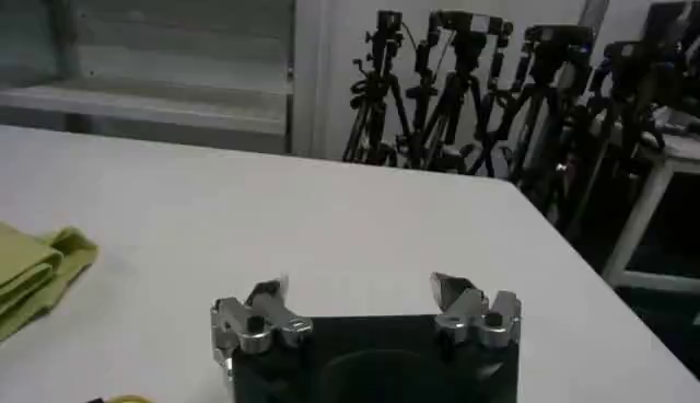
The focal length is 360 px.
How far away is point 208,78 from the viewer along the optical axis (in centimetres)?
138.8

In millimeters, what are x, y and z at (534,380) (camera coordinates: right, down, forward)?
(134, 128, 268)

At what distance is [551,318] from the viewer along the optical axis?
0.332 metres

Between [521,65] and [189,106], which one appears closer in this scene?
[189,106]

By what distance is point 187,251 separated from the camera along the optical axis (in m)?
0.368

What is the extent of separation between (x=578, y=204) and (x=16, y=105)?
179.4 centimetres

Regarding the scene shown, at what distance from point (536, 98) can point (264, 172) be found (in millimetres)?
992

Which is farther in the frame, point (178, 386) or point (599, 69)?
point (599, 69)

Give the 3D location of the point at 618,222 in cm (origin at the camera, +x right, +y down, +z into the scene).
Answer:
(92.2, 5.0, 125.2)

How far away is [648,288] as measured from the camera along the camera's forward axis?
4.620 ft

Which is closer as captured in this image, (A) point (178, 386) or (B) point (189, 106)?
(A) point (178, 386)

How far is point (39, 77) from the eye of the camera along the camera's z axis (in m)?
1.245

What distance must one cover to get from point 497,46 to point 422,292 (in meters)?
1.134

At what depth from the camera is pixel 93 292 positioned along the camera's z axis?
0.993 ft

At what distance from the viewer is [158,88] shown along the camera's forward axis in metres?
1.289

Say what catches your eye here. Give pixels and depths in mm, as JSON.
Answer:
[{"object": "shirt", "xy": [33, 274], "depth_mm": 271}]

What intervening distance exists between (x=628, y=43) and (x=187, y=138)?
5.212ft

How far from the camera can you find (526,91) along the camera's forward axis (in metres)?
1.210
